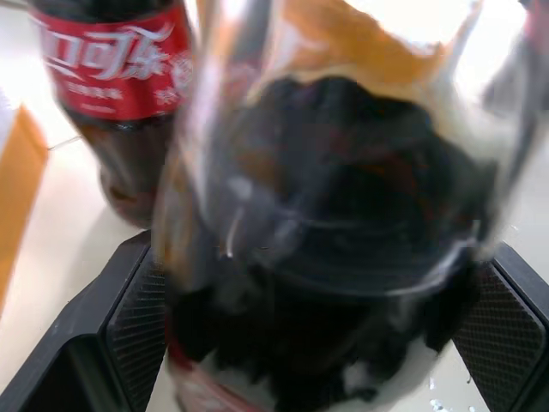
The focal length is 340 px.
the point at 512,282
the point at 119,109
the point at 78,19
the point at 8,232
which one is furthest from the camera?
the point at 8,232

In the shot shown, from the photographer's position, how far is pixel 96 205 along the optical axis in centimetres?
19.1

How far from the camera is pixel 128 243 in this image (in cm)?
7.3

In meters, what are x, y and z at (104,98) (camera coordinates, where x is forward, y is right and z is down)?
(0.125, -0.063, -0.041)

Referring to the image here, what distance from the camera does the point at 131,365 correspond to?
62mm

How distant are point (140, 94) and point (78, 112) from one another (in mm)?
29

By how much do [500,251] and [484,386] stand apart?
29 millimetres

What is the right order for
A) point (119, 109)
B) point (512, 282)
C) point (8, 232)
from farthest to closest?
1. point (8, 232)
2. point (119, 109)
3. point (512, 282)

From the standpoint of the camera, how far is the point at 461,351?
0.077 metres

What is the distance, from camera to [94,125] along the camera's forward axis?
136 mm

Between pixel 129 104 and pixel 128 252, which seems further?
pixel 129 104

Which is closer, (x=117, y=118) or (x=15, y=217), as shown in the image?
(x=117, y=118)

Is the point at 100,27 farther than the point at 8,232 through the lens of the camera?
No

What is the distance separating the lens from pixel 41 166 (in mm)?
201

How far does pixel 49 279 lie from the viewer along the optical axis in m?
0.165

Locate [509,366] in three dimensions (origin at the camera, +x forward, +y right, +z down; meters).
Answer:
(0.063, 0.044, 0.030)

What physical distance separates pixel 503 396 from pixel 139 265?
0.247 ft

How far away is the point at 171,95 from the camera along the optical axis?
131 mm

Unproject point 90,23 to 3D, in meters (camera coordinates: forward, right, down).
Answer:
(0.105, -0.058, -0.058)

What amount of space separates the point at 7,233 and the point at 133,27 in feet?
0.409

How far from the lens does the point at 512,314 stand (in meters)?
0.062

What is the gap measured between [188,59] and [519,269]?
12.5 centimetres
